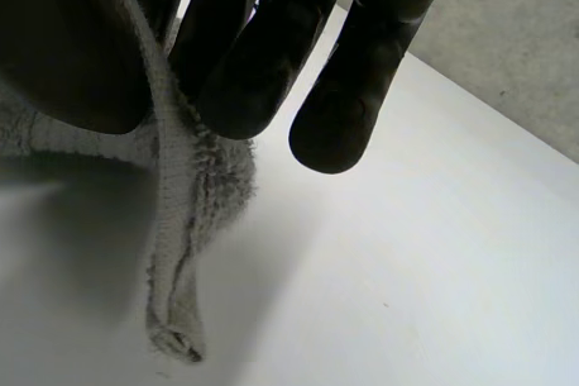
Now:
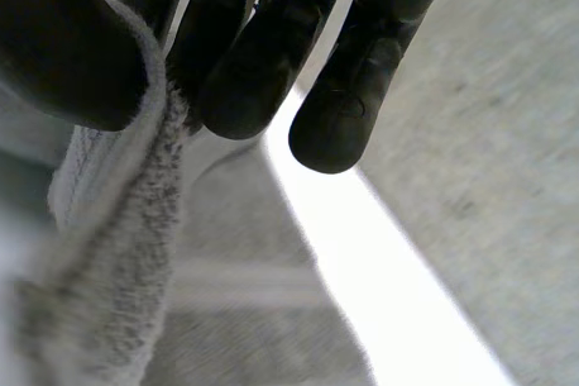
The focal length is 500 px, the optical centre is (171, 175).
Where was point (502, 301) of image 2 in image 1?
[454, 32]
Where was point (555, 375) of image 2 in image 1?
[518, 78]
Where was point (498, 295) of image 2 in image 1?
[448, 28]
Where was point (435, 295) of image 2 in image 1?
hidden
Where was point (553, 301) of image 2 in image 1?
[498, 10]
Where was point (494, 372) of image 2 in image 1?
[466, 97]
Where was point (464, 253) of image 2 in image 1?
hidden
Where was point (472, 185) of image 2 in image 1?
out of view
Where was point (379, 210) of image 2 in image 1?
out of view
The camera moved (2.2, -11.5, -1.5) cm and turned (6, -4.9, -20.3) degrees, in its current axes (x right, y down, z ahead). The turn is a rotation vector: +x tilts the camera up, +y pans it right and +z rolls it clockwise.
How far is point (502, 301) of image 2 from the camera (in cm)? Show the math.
Match in image 1: (454, 32)
Lens distortion: small
With the camera's turn undone = (454, 32) rotated by (-6, 4.9, 20.3) degrees = (533, 198)
Shift in y = 198 - 301 = -103 px
Pixels from centre = 198 - 175 = 23 px
Depth = (focal length * move down - pixels from centre * move ahead) / shift = (500 * (-11.5) - 23 * (-1.5)) / (-103) = (-5750 - (-34.5)) / (-103) = -5715.5 / (-103) = 55.5 cm
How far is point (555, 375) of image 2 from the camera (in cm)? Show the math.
Match in image 1: (518, 78)
Lens distortion: too large to triangulate
Estimated depth ≈ 51.7 cm
